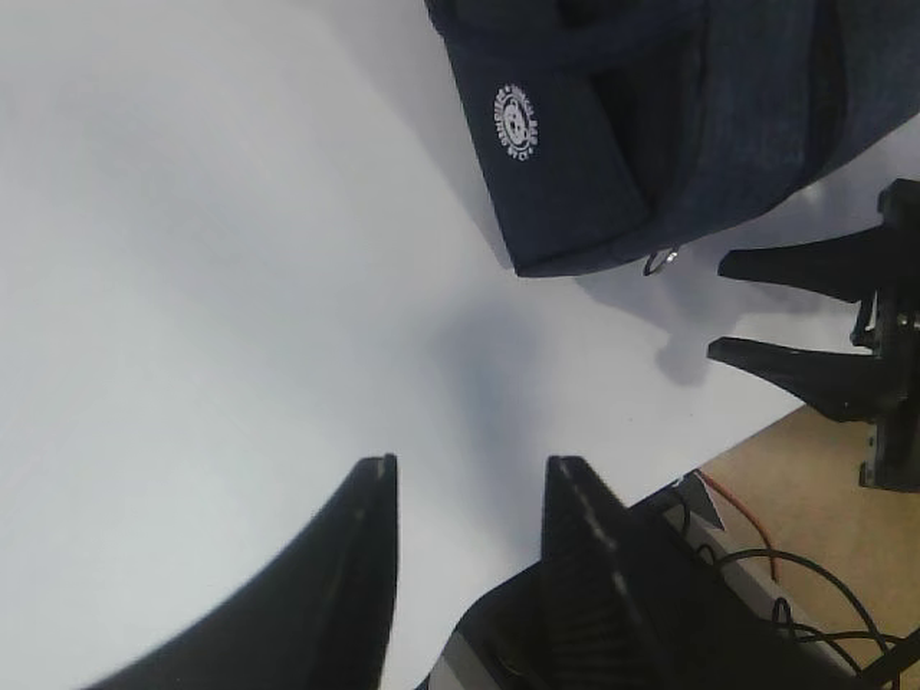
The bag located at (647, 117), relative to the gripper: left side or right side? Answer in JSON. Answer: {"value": "right"}
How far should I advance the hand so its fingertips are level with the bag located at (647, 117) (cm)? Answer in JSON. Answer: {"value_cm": 16.3}
